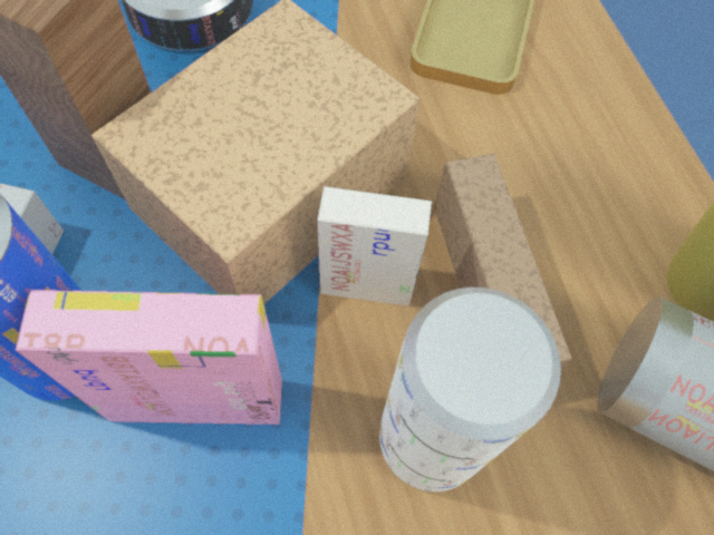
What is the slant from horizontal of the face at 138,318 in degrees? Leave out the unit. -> 0
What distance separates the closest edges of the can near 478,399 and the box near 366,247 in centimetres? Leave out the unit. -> 4.6
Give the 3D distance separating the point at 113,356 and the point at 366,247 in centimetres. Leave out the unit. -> 12.5
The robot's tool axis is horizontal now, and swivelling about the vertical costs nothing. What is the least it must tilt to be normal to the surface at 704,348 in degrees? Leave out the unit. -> 84
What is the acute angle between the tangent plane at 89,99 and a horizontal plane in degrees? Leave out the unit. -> 90
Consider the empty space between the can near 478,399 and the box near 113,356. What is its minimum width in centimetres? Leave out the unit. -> 5.1
